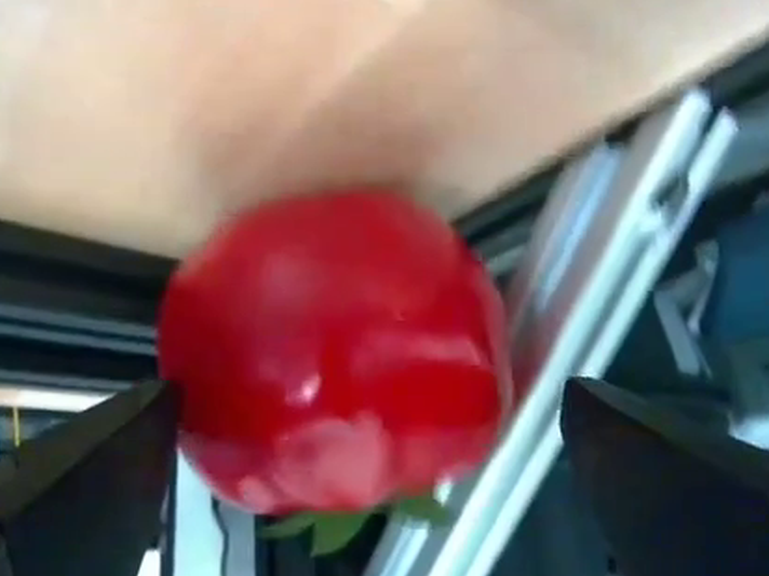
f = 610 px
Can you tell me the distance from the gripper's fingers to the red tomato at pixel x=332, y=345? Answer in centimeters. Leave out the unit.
1.7

